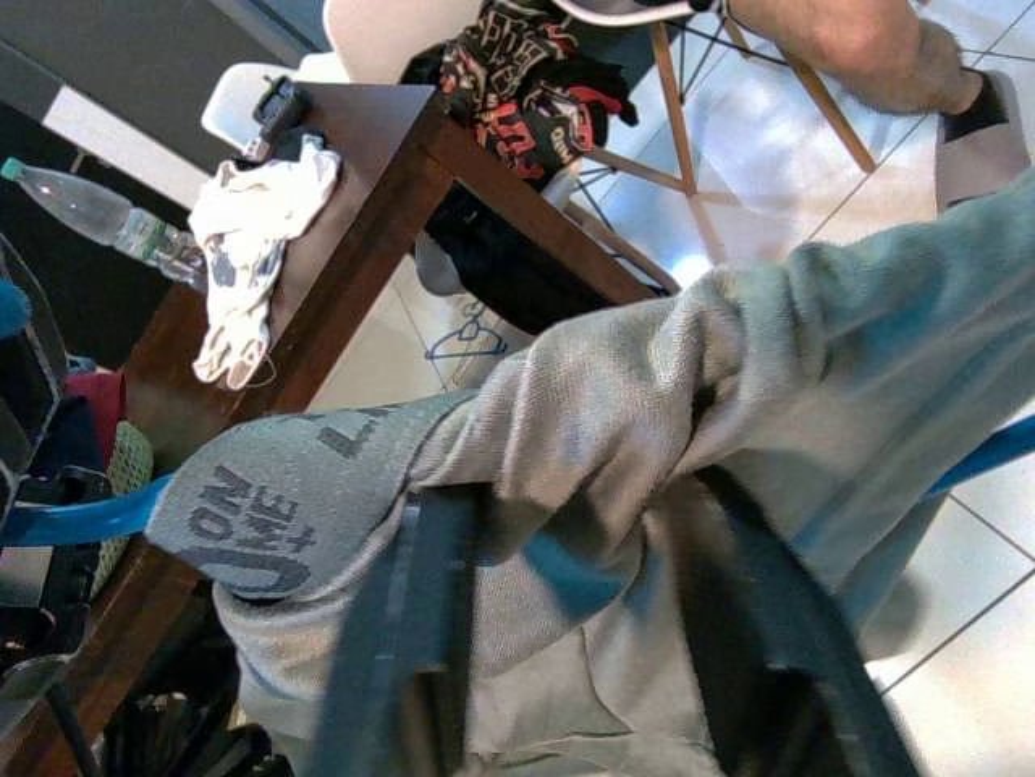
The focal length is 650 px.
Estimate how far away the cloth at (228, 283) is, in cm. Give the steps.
Actual size ~ 27.8 cm
Edges: (194, 369), (278, 160)
Size in pixels = sqrt((278 - 194)**2 + (369 - 160)**2) = 225 px
Distance from the camera = focal length * actual size / size in pixels = 650 * 27.8 / 225 = 80.3 cm
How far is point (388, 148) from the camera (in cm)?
66.3
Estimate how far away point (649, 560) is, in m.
0.11
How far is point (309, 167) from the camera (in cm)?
75.0
